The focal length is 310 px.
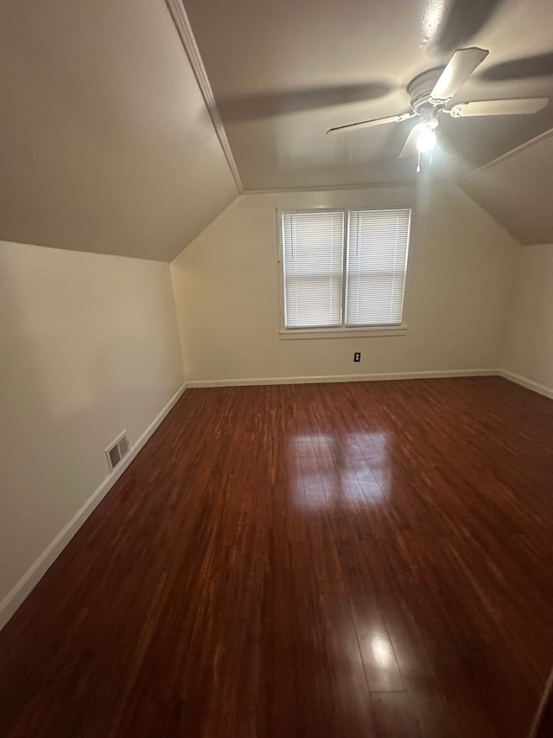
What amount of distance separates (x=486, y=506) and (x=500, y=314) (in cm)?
288

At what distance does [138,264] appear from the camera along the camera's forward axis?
2.82 meters

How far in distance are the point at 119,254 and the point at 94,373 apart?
1022 mm

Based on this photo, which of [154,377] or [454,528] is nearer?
[454,528]

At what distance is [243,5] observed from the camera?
111cm

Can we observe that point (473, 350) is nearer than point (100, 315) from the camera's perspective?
No

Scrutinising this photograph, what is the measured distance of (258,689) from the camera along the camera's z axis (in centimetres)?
109

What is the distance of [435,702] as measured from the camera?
104cm

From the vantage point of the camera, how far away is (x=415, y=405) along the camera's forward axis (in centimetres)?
331

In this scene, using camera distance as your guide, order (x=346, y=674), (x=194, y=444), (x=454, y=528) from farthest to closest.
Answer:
(x=194, y=444)
(x=454, y=528)
(x=346, y=674)

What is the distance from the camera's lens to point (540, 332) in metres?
3.45

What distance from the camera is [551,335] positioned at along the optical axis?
3.32m

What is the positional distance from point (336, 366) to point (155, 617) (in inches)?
125

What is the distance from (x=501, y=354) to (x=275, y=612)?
4.15m

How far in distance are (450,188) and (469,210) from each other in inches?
13.3

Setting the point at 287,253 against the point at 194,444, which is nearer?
the point at 194,444

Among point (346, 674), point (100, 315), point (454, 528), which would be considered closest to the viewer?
point (346, 674)

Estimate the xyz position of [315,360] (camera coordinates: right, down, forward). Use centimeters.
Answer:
(51, -11, 399)

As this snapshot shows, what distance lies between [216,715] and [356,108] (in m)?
2.92

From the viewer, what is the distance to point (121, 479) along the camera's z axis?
7.54ft

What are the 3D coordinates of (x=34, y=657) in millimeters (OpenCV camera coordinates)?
(-948, 1133, 1205)

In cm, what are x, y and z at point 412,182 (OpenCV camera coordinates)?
(151, -206, 340)

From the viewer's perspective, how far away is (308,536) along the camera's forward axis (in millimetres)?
1716
